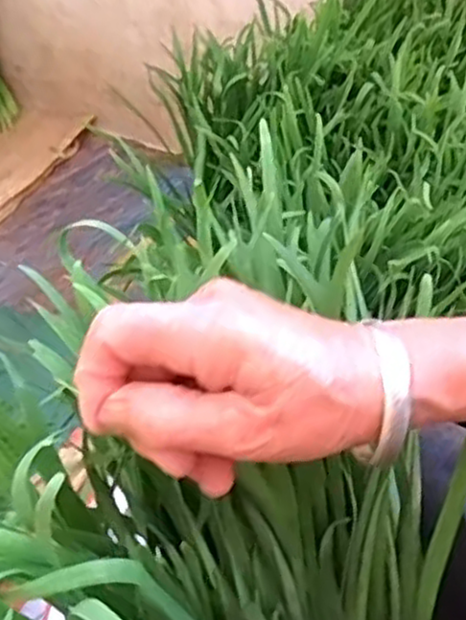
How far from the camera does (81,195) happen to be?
5.136 feet

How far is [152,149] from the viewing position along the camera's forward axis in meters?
1.624

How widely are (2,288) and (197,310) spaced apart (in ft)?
3.842

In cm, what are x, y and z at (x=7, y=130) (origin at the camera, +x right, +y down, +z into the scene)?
(-51.5, -41.5, 172.3)

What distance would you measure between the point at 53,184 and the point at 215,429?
1396 mm

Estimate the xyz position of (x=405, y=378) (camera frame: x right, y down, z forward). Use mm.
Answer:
(66, 26, 273)

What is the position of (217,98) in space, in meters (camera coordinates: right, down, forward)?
(-0.017, -0.259, 0.890)

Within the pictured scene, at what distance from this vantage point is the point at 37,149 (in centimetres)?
164.0

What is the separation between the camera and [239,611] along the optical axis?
34.8 centimetres

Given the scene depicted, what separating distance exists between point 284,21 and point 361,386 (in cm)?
72.1

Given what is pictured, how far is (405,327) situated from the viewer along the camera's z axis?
29.7cm

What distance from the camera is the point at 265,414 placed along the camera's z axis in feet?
0.849

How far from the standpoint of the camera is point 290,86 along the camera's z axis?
2.603ft

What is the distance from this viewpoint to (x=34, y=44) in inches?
65.34

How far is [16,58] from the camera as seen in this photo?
1728 millimetres
